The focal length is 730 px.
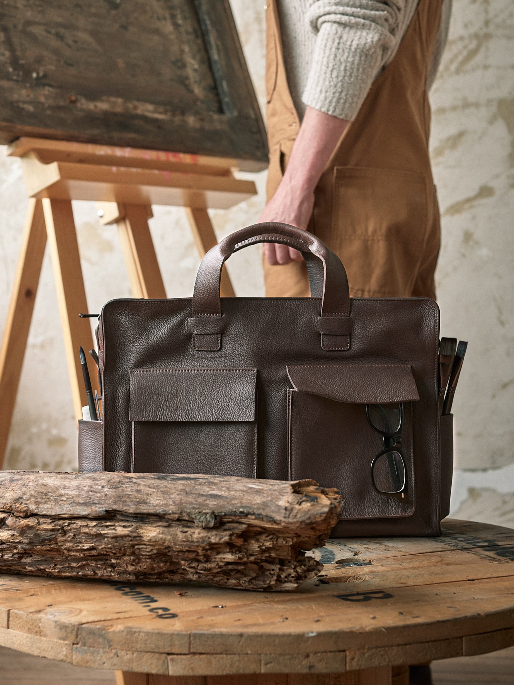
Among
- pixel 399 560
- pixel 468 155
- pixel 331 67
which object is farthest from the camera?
pixel 468 155

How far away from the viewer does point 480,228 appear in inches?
89.7

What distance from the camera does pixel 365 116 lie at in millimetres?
1233

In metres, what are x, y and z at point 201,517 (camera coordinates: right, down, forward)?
(-0.05, 0.16, 0.67)

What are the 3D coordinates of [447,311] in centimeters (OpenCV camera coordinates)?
(60, -10, 230)

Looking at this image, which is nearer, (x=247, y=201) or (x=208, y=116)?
(x=208, y=116)

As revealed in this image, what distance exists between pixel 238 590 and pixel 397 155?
82 cm

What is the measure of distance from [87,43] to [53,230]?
15.4 inches

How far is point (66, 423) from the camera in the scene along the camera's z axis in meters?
2.39

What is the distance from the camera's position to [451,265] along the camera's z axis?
2293mm

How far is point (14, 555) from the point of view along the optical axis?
723 mm

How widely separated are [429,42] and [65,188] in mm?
719

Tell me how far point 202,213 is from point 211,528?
3.47ft

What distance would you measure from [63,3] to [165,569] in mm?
1199

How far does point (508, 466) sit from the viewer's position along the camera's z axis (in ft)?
7.54

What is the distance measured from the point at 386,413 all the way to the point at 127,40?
1038 millimetres

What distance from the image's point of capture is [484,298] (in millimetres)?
2286

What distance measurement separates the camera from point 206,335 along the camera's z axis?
2.95 feet

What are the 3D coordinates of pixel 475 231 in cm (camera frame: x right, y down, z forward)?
(68, -35, 228)

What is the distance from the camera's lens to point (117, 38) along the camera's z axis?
1.49m

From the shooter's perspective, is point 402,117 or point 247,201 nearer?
point 402,117

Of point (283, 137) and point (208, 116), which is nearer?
point (283, 137)

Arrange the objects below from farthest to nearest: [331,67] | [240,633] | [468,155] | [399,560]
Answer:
[468,155], [331,67], [399,560], [240,633]
